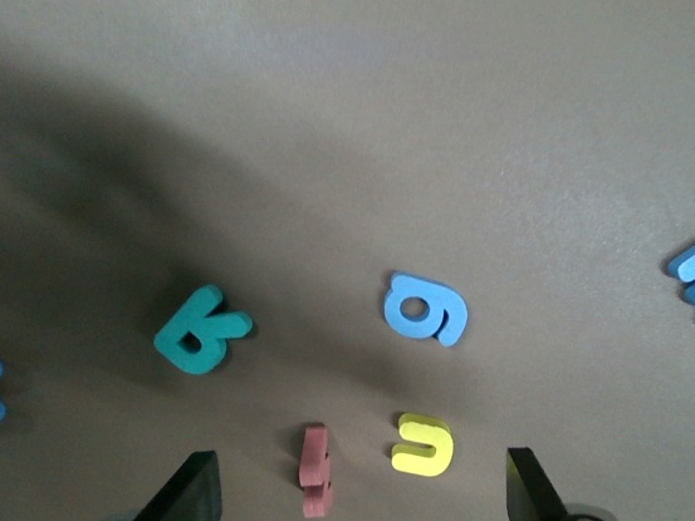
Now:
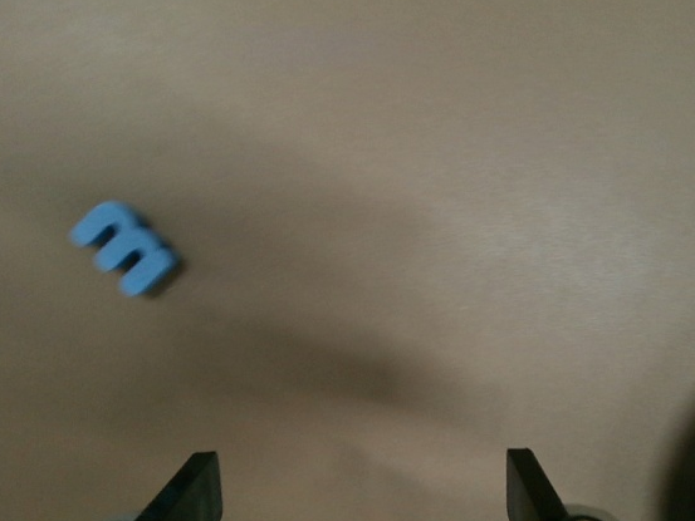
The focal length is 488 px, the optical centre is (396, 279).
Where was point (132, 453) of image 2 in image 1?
[661, 484]
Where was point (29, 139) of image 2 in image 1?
[648, 165]
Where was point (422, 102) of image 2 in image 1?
out of view
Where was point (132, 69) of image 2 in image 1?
out of view
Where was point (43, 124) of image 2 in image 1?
[666, 152]
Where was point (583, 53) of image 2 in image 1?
out of view
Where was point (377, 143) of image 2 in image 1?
out of view
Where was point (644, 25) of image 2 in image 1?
out of view
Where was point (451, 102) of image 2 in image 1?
out of view
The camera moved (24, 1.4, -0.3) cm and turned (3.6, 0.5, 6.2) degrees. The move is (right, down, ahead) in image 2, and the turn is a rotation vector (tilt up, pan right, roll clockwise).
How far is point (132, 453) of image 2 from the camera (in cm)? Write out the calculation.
In image 1: (661, 484)
Lens distortion: small
With the camera's turn undone = (661, 484) rotated by (-3.6, -0.5, -6.2) degrees = (685, 489)
Shift in x = 685 - 132 = 553 px
Pixels from centre = 685 - 396 = 289 px
Depth = (focal length · move right - pixels from centre · move ahead) / shift = (488 · 24 - 289 · (-0.3)) / 553 = (11712 - (-86.7)) / 553 = 11798.7 / 553 = 21.3 cm
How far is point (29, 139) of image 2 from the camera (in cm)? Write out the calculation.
In image 1: (648, 165)
Lens distortion: small
With the camera's turn undone = (648, 165) rotated by (-3.6, -0.5, -6.2) degrees = (627, 172)
Shift in x = 627 - 29 = 598 px
Pixels from centre = 627 - 396 = 231 px
Depth = (focal length · move right - pixels from centre · move ahead) / shift = (488 · 24 - 231 · (-0.3)) / 598 = (11712 - (-69.3)) / 598 = 11781.3 / 598 = 19.7 cm
